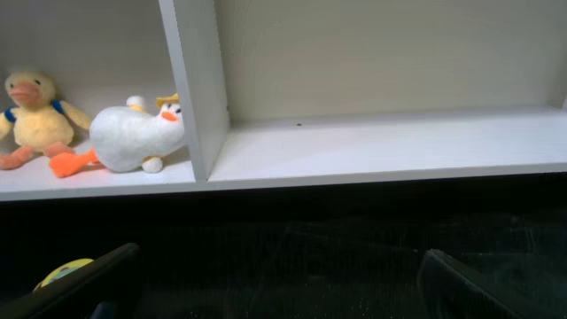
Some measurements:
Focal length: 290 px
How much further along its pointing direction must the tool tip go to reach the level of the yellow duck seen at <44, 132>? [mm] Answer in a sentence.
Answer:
The forward offset of the yellow duck seen at <44, 132> from the gripper's fingertips along the gripper's pointing direction is 275 millimeters.
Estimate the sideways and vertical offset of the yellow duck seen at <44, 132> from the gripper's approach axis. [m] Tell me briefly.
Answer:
You'd move 0.320 meters left and 0.072 meters down.
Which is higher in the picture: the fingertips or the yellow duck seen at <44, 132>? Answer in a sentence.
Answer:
In the picture, the yellow duck seen at <44, 132> appears higher than the fingertips.
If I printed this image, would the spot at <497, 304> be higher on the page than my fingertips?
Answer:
No.
